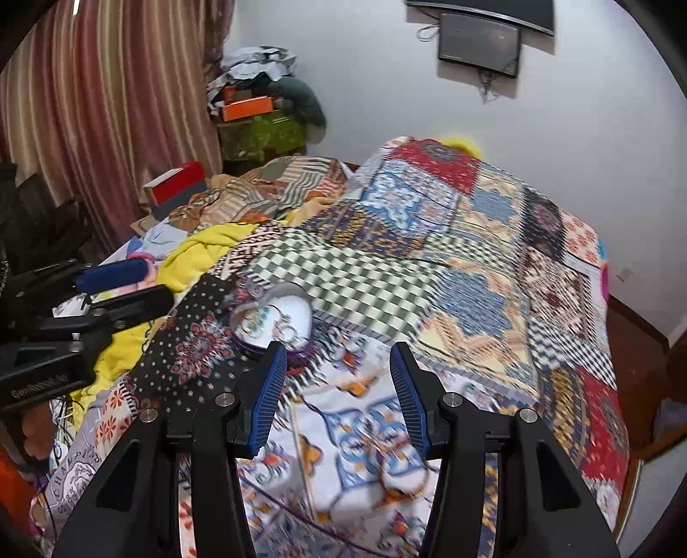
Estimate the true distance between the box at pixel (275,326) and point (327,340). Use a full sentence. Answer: The box at pixel (275,326) and point (327,340) are 62 millimeters apart.
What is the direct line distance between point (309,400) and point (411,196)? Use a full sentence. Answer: The distance separating point (309,400) and point (411,196) is roughly 499 millimeters.
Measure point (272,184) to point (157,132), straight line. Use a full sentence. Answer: The distance of point (272,184) from point (157,132) is about 1067 millimeters.
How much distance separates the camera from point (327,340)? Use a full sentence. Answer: Point (327,340) appears at a camera distance of 303 millimeters.
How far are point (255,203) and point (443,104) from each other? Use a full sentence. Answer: The direct distance between point (255,203) and point (443,104) works out to 1081 millimeters.
